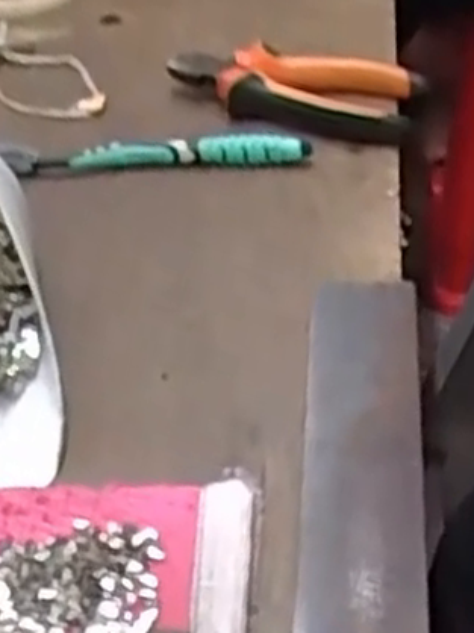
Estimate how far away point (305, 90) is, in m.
0.627
